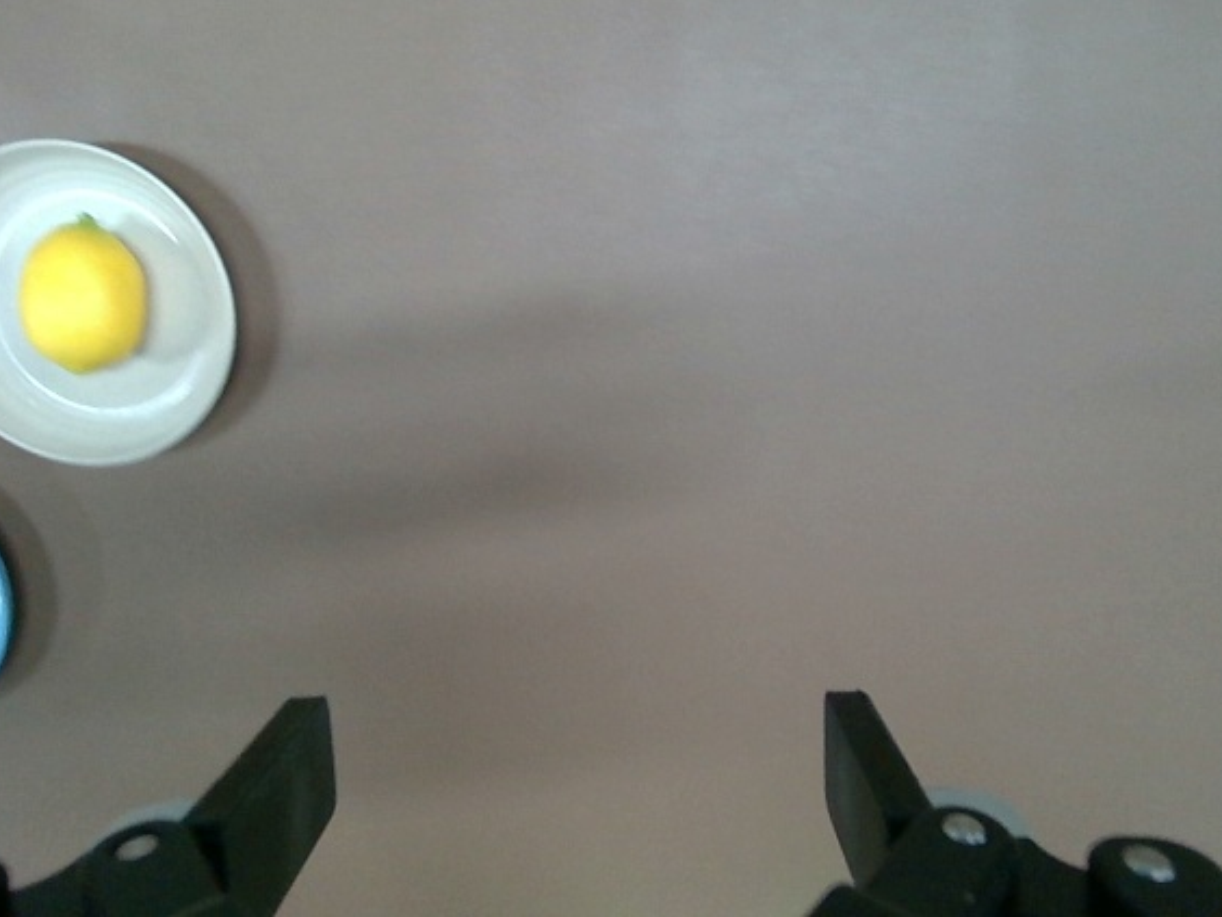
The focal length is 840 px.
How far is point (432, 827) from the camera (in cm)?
60.6
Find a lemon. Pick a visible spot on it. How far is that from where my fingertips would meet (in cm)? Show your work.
Where the fingertips would meet: at (580, 705), depth ≈ 16.4 cm
Lemon: at (83, 300), depth ≈ 47.2 cm
Ahead = object depth - fingertip depth = 47.2 - 16.4 = 30.8 cm
Right of the fingertips ≈ -30.3 cm
Down from the fingertips ≈ -11.7 cm
Straight-line distance = sqrt(ahead^2 + right^2 + down^2) = sqrt(30.8^2 + (-30.3)^2 + (-11.7)^2) = 44.8 cm
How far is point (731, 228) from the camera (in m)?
0.512
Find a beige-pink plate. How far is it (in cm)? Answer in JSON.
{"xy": [180, 380], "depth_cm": 52.7}
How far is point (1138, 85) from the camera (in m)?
0.487
